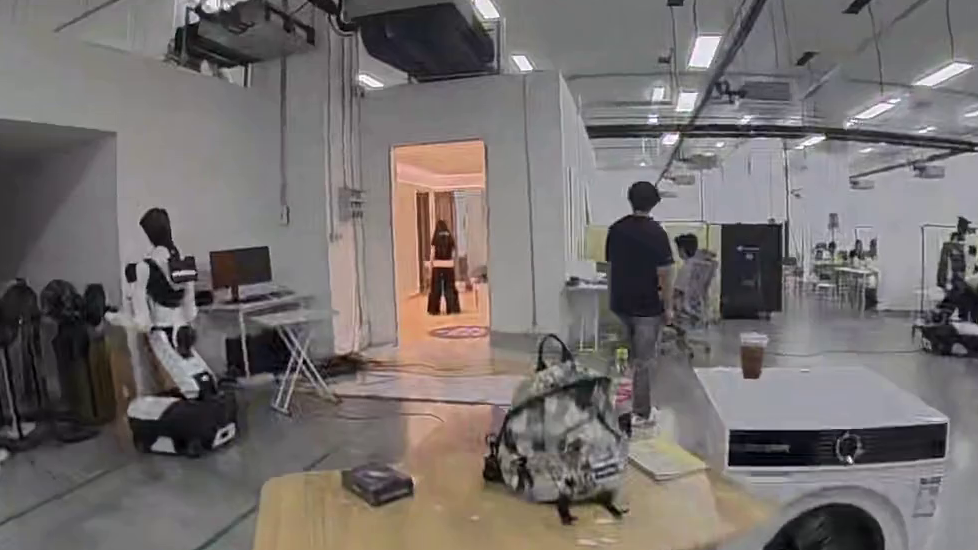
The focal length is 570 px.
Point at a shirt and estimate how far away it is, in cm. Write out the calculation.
Location: (638, 242)
Edges: (639, 214), (639, 316)
Apparent size = 316 - 214 = 102 px
Real size ≈ 68.2 cm
Depth = focal length * real size / apparent size = 570 * 68.2 / 102 = 381.1 cm
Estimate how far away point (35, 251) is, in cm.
429.3
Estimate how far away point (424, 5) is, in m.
4.508
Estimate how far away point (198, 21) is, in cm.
461.4
